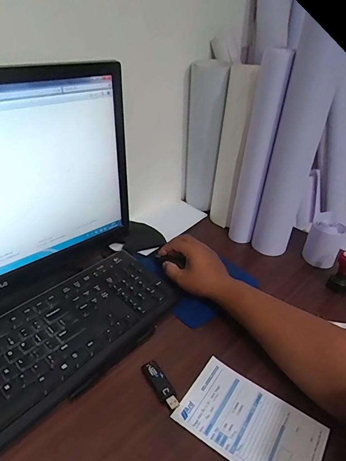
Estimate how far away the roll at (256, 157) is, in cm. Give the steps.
Edges: (280, 48), (237, 242)
Actual size ≈ 38.2 cm
Apparent size = √((280 − 237)² + (242 − 48)²) = 199 px
Focal length ≈ 340 px
Depth = focal length × actual size / apparent size = 340 × 38.2 / 199 = 65.3 cm
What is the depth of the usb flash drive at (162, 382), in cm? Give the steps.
Edges: (146, 363), (175, 408)
Actual size ≈ 7.0 cm
Apparent size = √((175 − 146)² + (408 − 363)²) = 54 px
Depth = focal length × actual size / apparent size = 340 × 7.0 / 54 = 44.1 cm
